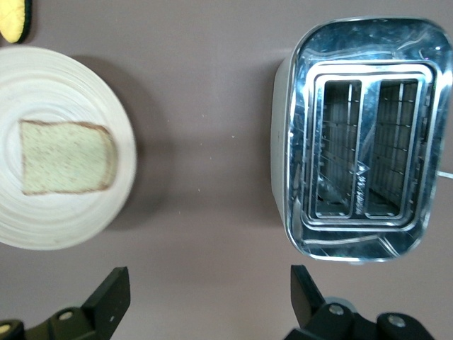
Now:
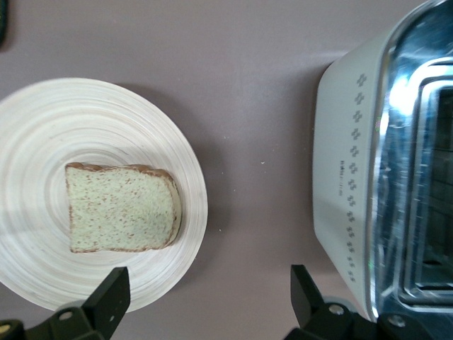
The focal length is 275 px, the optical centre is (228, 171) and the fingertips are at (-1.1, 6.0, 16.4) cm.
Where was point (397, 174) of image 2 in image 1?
[301, 137]
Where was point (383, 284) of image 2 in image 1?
[293, 211]
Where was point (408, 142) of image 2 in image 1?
[307, 115]
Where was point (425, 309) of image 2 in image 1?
[321, 228]
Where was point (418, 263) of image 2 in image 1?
[316, 197]
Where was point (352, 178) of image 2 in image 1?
[281, 142]
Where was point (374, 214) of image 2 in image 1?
[288, 164]
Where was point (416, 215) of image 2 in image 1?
[313, 164]
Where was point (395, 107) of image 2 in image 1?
[298, 92]
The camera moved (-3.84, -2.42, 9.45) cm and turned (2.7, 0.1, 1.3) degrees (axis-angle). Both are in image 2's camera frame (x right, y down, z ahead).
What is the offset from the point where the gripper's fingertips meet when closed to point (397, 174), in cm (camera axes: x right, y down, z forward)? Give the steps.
Match in image 1: (301, 137)
Lens distortion: small
Without the rotation = (301, 137) rotated by (-2.7, -0.1, -1.3) degrees = (299, 148)
Parallax in x = 299 - 397 = -98 px
Pixels from centre = 299 - 228 = 71 px
Depth = (focal length * move right - pixels from centre * move ahead) / parallax = (275 * (-3.84) - 71 * 9.45) / (-98) = (-1056 - 670.95) / (-98) = -1726.95 / (-98) = 17.6 cm
Right of the camera = (x - centre x) * depth / focal length = (397 - 228) * 17.6 / 275 = 10.8 cm
Down from the camera = (y - centre y) * depth / focal length = (174 - 171) * 17.6 / 275 = 0.2 cm
Offset = (right, down, depth) - fingertips = (10.8, 0.2, 17.6) - (-1.1, 6.0, 16.4) = (11.9, -5.8, 1.2) cm
Between the fingers? no
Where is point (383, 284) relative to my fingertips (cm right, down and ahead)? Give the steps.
Match in image 1: (293, 211)
Lens distortion: small
Without the rotation = (293, 211) rotated by (-2.7, -0.1, -1.3) degrees = (294, 223)
Parallax in x = 294 - 383 = -89 px
Pixels from centre = 294 - 228 = 66 px
Depth = (focal length * move right - pixels from centre * move ahead) / parallax = (275 * (-3.84) - 66 * 9.45) / (-89) = (-1056 - 623.7) / (-89) = -1679.7 / (-89) = 18.9 cm
Right of the camera ≈ 10.9 cm
Down from the camera ≈ 7.9 cm
Offset = (right, down, depth) - fingertips = (10.9, 7.9, 18.9) - (-1.1, 6.0, 16.4) = (12.0, 1.9, 2.5) cm
Between the fingers? no
